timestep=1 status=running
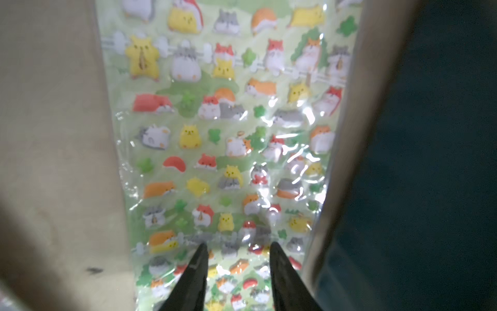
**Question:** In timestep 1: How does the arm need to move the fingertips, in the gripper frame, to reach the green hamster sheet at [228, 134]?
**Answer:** Left: 0.005 m / up: 0.059 m / forward: 0.009 m

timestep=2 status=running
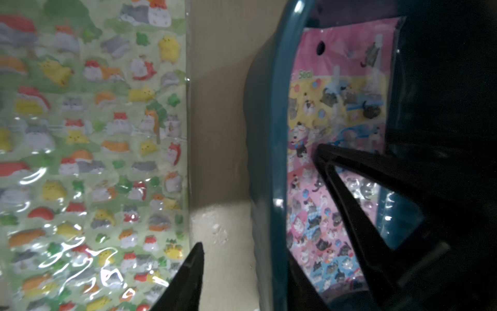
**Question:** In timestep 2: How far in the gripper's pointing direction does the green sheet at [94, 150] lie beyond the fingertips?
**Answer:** 0.024 m

